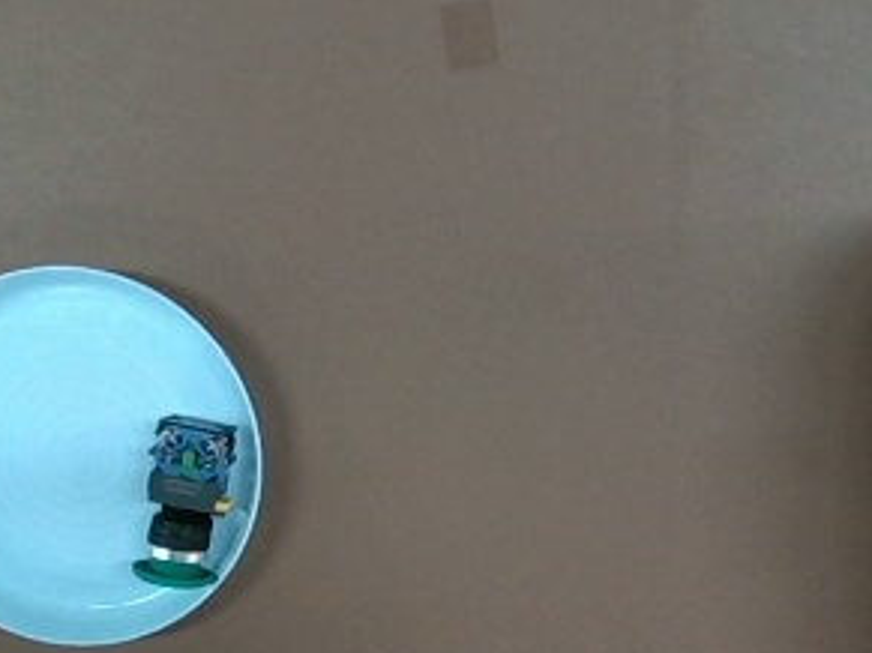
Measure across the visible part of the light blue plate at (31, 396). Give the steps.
True span ~ 18.4 cm
Edge pixels: (70, 268), (70, 645)
Span in pixels = 645 - 268 = 377 px
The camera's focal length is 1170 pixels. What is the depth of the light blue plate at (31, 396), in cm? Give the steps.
Depth = focal length * true span / span in pixels = 1170 * 18.4 / 377 = 57.1 cm
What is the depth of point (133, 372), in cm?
56.5
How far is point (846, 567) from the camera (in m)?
0.57
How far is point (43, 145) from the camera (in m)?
0.55
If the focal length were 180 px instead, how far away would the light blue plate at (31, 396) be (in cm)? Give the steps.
Depth = focal length * true span / span in pixels = 180 * 18.4 / 377 = 8.8 cm
